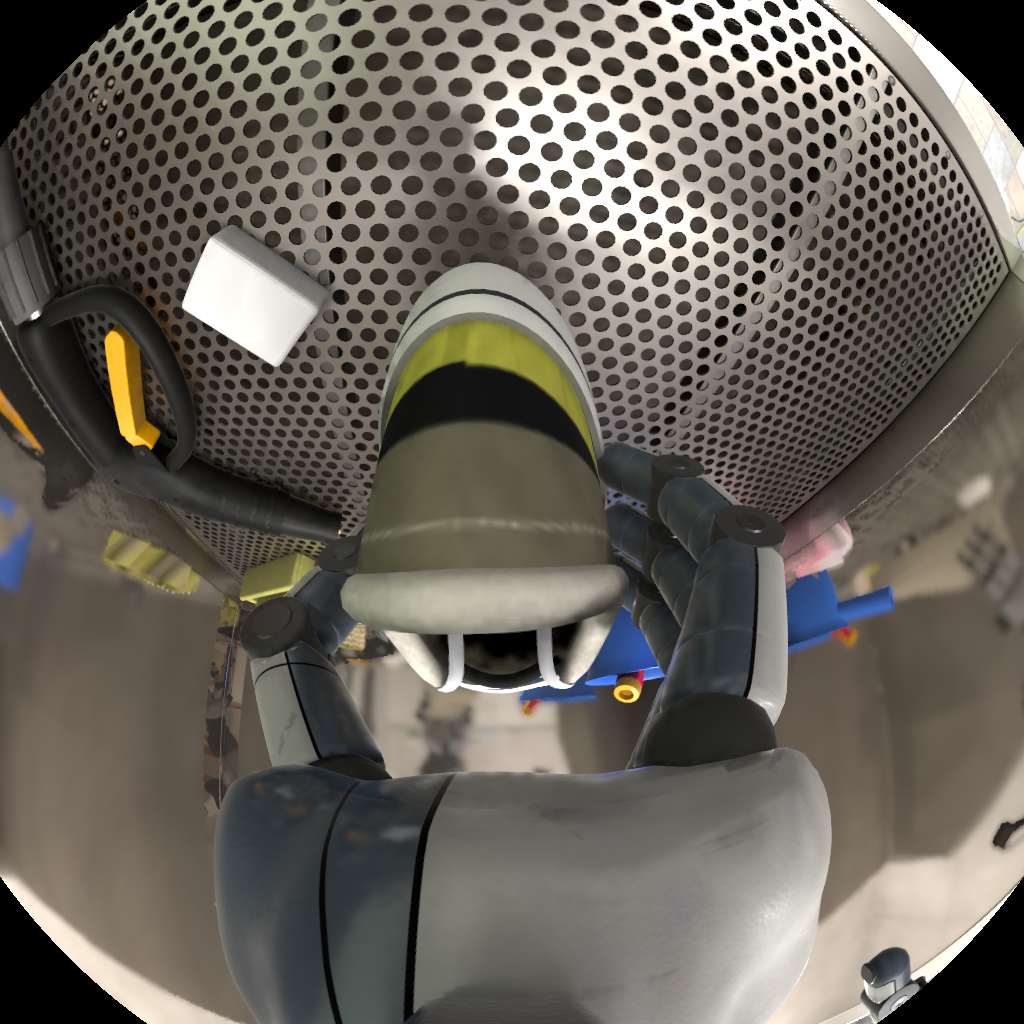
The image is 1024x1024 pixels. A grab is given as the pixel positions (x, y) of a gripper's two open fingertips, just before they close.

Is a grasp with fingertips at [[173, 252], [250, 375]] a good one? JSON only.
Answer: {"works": false, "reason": "slips"}

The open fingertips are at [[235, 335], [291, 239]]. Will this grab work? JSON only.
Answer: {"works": true}

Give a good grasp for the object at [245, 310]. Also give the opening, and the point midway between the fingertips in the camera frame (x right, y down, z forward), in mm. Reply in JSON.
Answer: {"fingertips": [[190, 265], [326, 330]], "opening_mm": 83, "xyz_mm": [-120, -102, 129]}

